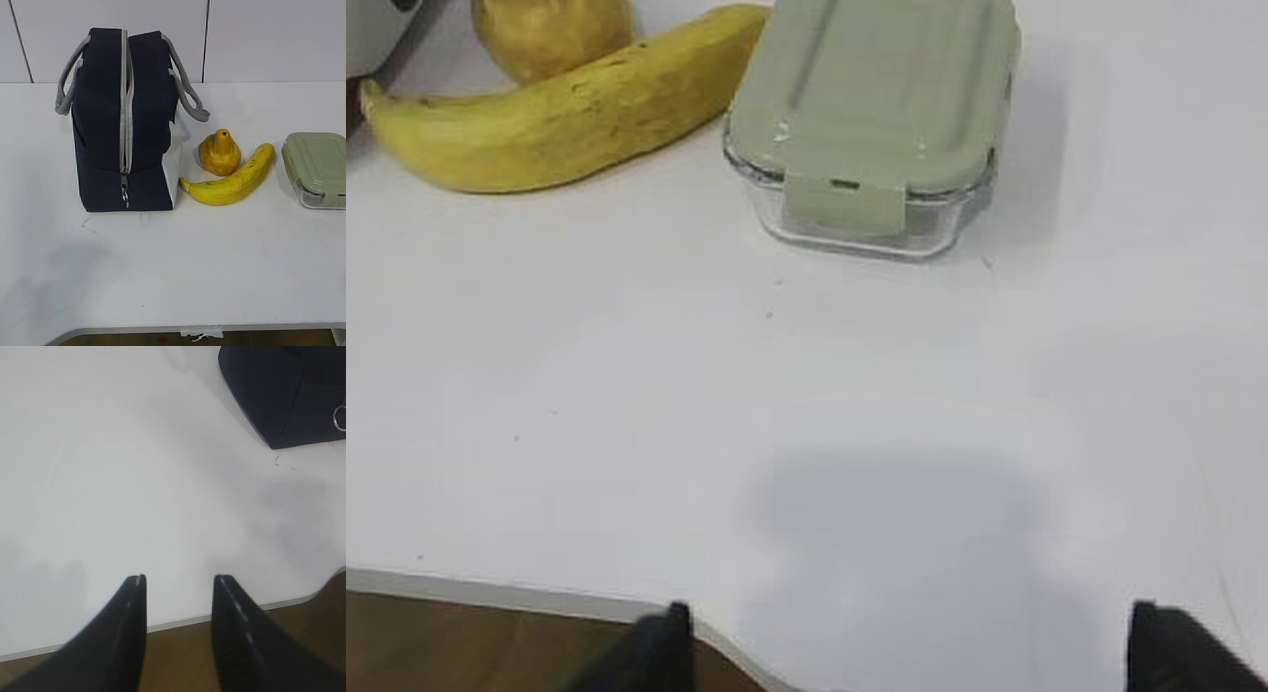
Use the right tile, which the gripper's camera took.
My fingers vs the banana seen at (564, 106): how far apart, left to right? 13.2 centimeters to the left
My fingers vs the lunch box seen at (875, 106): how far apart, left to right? 0.5 centimeters to the left
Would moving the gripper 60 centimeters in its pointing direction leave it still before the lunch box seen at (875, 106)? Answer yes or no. No
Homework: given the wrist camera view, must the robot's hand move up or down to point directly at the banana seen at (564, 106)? Up
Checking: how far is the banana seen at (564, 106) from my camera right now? 43.5 centimeters
